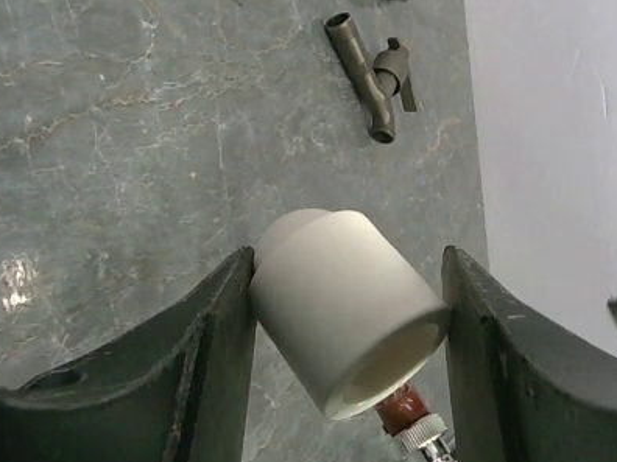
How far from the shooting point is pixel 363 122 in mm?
468

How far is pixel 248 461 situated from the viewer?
30.8 centimetres

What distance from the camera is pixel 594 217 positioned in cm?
76.5

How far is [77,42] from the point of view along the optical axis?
234 millimetres

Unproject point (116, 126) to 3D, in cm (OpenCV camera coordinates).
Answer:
(-7.7, -4.2, 24.9)

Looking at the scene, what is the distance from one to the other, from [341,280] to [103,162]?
0.483 feet

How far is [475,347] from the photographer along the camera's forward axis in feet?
0.338

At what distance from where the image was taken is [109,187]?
0.802ft

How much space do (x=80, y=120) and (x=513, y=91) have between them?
0.702 meters

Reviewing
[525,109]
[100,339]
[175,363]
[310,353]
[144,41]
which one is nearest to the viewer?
[175,363]

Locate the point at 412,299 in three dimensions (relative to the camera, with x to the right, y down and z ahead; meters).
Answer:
(0.022, 0.014, 0.127)

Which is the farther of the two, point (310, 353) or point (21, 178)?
point (21, 178)

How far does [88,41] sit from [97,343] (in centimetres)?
11.5

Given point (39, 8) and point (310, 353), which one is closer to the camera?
point (310, 353)

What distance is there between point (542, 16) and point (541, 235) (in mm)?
301

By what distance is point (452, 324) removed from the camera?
12.8cm

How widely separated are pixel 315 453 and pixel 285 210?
0.142 meters

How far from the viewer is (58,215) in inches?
8.78

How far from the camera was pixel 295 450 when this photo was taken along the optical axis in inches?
13.63

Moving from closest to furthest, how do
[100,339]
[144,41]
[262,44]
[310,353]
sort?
[310,353] < [100,339] < [144,41] < [262,44]

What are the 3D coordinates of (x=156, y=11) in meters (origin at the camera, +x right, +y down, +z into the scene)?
(-0.068, -0.099, 0.273)

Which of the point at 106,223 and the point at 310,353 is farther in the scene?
the point at 106,223

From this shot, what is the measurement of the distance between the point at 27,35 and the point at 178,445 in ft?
0.600
